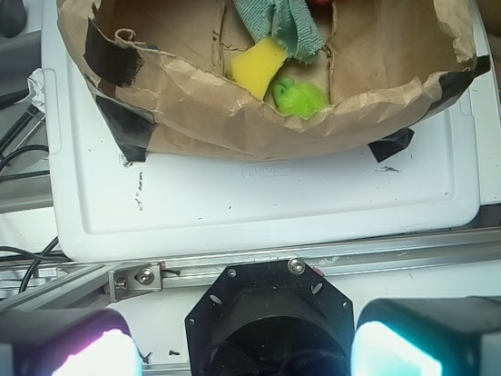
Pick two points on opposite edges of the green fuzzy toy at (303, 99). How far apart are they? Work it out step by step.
True size ~ 5.2 cm
Edges: (272, 95), (328, 103)
Apparent size = sqrt((328 - 272)**2 + (103 - 95)**2) = 57 px
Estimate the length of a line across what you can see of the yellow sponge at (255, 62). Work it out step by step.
True size ~ 3.6 cm
Edges: (240, 53), (275, 74)
Apparent size = sqrt((275 - 240)**2 + (74 - 53)**2) = 41 px
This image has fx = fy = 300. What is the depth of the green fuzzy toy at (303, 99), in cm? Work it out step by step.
Depth = focal length * true size / apparent size = 300 * 5.2 / 57 = 27.4 cm
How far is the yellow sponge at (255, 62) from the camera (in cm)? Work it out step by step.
Depth = focal length * true size / apparent size = 300 * 3.6 / 41 = 26.3 cm
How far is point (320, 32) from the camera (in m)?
0.280
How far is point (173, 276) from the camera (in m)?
0.295
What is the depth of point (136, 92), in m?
0.168
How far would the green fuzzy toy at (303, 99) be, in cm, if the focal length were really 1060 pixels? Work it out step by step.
Depth = focal length * true size / apparent size = 1060 * 5.2 / 57 = 96.7 cm
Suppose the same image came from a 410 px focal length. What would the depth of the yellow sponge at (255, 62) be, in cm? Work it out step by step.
Depth = focal length * true size / apparent size = 410 * 3.6 / 41 = 36.0 cm
